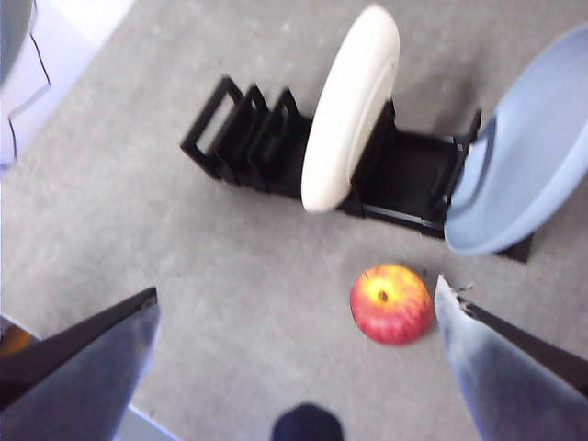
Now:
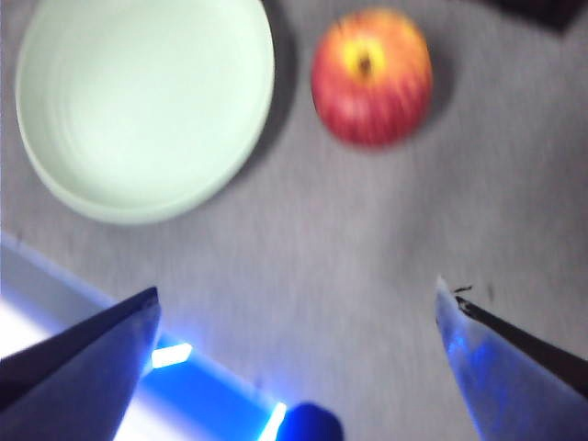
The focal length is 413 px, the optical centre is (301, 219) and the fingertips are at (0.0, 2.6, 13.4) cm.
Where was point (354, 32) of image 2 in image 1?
[374, 279]
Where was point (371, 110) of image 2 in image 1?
[387, 323]
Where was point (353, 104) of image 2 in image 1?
[376, 320]
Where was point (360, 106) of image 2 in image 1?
[381, 321]
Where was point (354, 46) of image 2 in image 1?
[375, 286]
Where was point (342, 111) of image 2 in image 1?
[370, 323]
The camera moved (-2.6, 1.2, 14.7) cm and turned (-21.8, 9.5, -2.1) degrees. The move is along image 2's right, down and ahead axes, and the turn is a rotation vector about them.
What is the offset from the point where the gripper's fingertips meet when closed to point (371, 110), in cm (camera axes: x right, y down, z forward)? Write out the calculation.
In image 1: (387, 323)
Lens distortion: small
Without the rotation = (387, 323) rotated by (21.8, -9.5, 2.1) degrees = (315, 164)
Shift in x = 315 - 371 = -56 px
Pixels from centre = 315 - 301 = 14 px
Depth = (focal length * move right - pixels from centre * move ahead) / shift = (413 * (-2.6) - 14 * 14.7) / (-56) = (-1073.8 - 205.8) / (-56) = -1279.6 / (-56) = 22.8 cm
Right of the camera = (x - centre x) * depth / focal length = (371 - 301) * 22.8 / 413 = 3.9 cm
Down from the camera = (y - centre y) * depth / focal length = (110 - 219) * 22.8 / 413 = -6.0 cm
Offset = (right, down, depth) - fingertips = (3.9, -6.0, 22.8) - (0.0, 2.6, 13.4) = (3.9, -8.6, 9.4) cm
Is that point where the fingertips would close? no
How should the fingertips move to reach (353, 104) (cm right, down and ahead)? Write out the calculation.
In image 1: (376, 320)
Lens distortion: small
Without the rotation = (376, 320) rotated by (21.8, -9.5, 2.1) degrees = (304, 161)
Shift in y = 161 - 104 = 57 px
Pixels from centre = 161 - 219 = -58 px
Depth = (focal length * move down - pixels from centre * move ahead) / shift = (413 * 1.2 - (-58) * 14.7) / 57 = (495.6 - (-852.6)) / 57 = 1348.2 / 57 = 23.7 cm
Right of the camera = (x - centre x) * depth / focal length = (353 - 301) * 23.7 / 413 = 3.0 cm
Down from the camera = (y - centre y) * depth / focal length = (104 - 219) * 23.7 / 413 = -6.6 cm
Offset = (right, down, depth) - fingertips = (3.0, -6.6, 23.7) - (0.0, 2.6, 13.4) = (3.0, -9.2, 10.3) cm
Is that point where the fingertips would close? no
